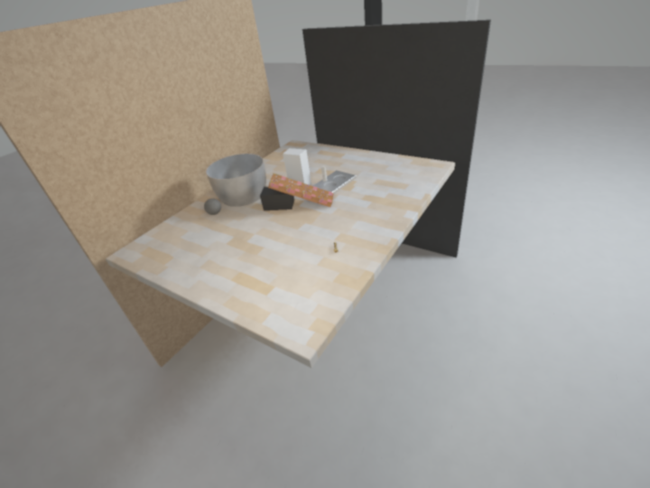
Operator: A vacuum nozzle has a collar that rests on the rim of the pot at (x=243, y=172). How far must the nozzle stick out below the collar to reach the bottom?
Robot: 110 mm
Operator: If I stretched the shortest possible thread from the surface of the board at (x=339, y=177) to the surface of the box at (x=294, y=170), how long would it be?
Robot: 18 mm
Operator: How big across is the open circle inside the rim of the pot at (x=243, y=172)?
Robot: 196 mm
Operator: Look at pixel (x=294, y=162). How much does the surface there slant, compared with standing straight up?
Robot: 0 degrees
